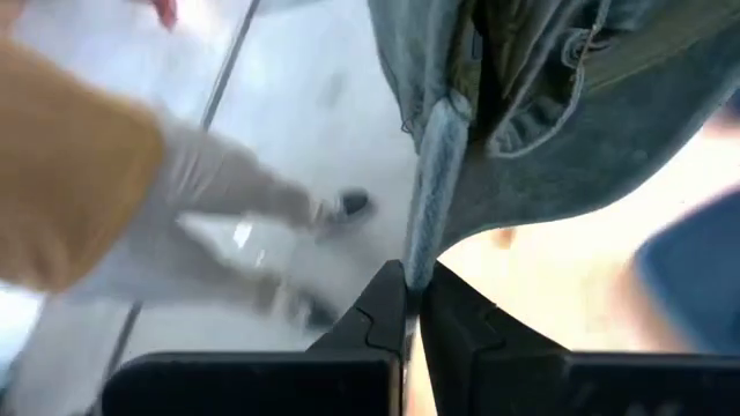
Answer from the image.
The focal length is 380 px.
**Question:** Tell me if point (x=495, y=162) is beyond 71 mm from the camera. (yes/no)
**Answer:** Yes.

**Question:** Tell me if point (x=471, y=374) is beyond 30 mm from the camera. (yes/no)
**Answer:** Yes.

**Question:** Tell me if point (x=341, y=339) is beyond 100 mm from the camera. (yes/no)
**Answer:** No.

